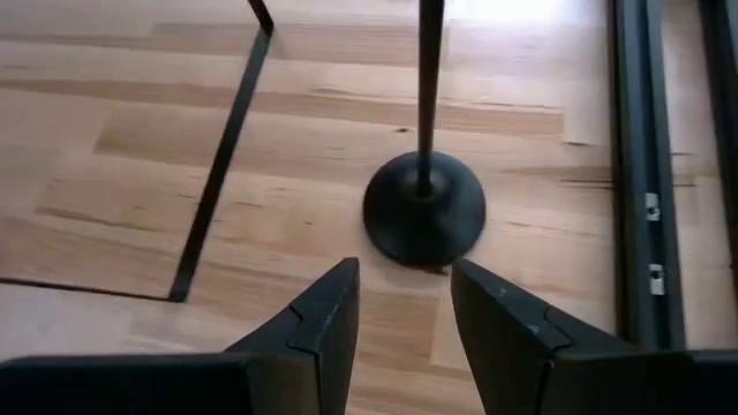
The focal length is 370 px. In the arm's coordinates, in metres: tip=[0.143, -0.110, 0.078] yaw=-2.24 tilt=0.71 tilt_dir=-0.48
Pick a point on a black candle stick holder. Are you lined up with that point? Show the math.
Black candle stick holder: pixel (423, 197)
Where the gripper would land if lowered vertically: (425, 301)
Offset right in the picture ≈ 0.002 m
Offset up in the picture ≈ 0.056 m
Picture right, in the arm's axes = (cos(yaw), sin(yaw)) = (cos(-2.24), sin(-2.24)) = (-0.620, -0.784)
Picture up, in the arm's axes = (-sin(yaw), cos(yaw)) = (0.784, -0.620)
Move = offset right · picture right + offset up · picture up = 0.002 · (-0.620, -0.784) + 0.056 · (0.784, -0.620) = (0.043, -0.036) m
Target = tip + move = (0.143, -0.110) + (0.043, -0.036) = (0.186, -0.146) m
Distance to move = √(0.043² + (-0.036)²) = 0.056 m
Lined up (within 0.02 m)? 0.056 ≥ 0.02, so no
